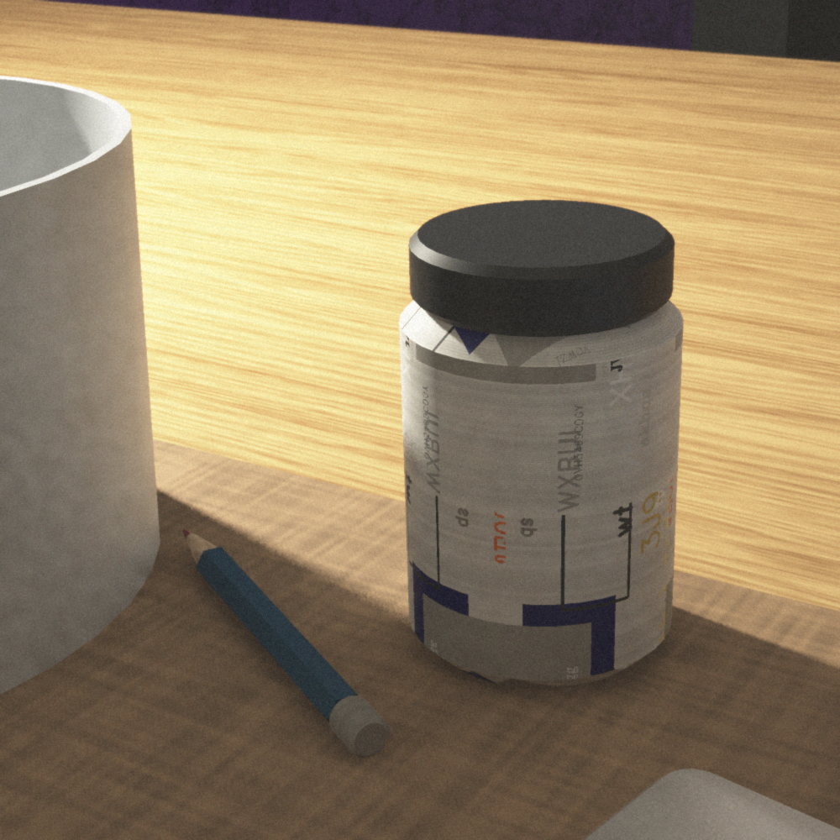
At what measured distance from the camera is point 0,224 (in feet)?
1.103

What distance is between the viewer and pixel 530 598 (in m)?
0.350

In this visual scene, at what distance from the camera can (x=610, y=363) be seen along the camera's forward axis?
0.331m

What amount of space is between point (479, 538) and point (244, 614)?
2.82 inches

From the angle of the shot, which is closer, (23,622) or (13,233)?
(13,233)

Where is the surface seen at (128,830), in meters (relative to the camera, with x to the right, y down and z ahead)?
(-0.059, 0.083, 0.321)

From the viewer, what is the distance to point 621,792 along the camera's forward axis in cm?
32.8

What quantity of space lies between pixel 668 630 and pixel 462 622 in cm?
5.2

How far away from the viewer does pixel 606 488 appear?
34.2 centimetres

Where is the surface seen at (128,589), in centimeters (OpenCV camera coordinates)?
(-7.4, 4.3, 40.6)

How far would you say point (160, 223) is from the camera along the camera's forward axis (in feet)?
2.465

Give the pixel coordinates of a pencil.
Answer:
(291, 651)

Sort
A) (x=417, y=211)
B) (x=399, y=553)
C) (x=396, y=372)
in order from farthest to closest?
(x=417, y=211) → (x=396, y=372) → (x=399, y=553)

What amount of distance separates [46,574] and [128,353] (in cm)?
5.9

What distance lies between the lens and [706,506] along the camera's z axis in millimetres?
454

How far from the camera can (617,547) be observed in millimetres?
349

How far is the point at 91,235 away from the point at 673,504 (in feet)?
0.481

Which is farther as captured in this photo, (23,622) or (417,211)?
(417,211)
